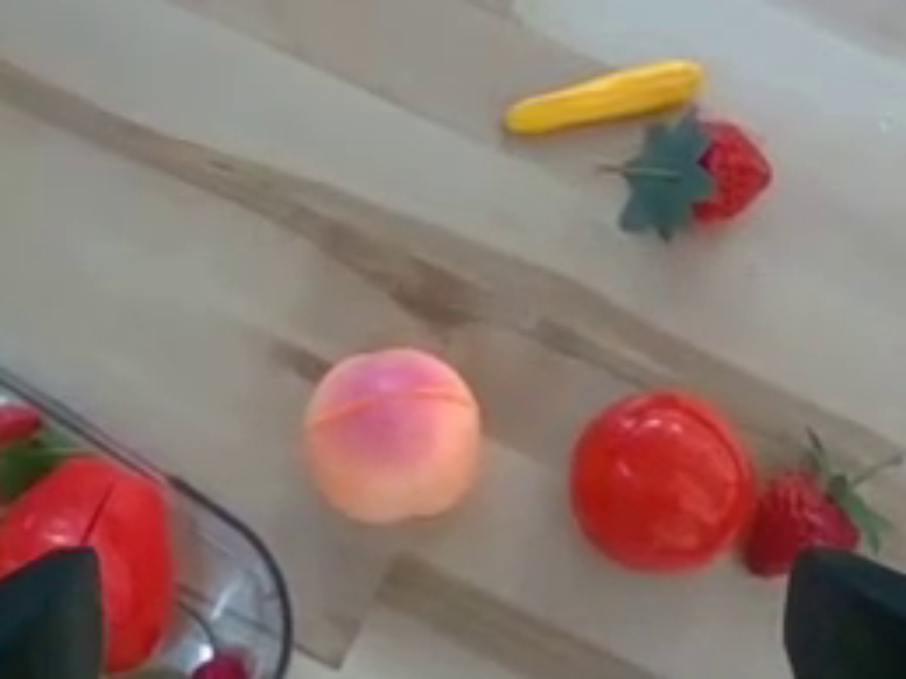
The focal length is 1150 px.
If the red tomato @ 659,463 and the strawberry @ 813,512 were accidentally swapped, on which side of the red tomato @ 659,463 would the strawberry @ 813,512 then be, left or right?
left
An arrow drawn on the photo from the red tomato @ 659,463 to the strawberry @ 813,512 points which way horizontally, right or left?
right
